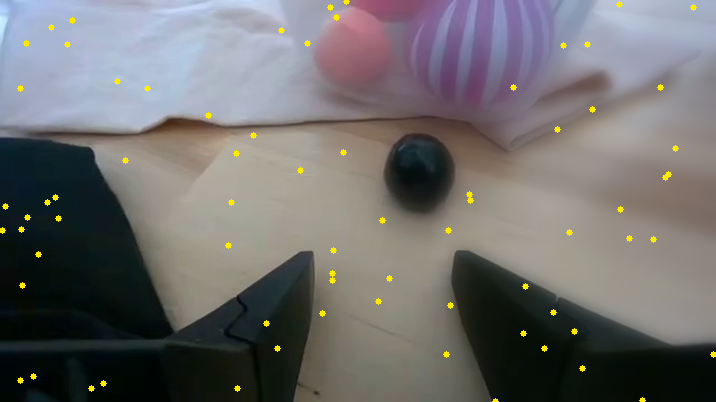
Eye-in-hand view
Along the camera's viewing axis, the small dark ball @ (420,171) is 10.8 centimetres out.
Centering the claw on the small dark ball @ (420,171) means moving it 0.8 centimetres to the right and 2.7 centimetres up.
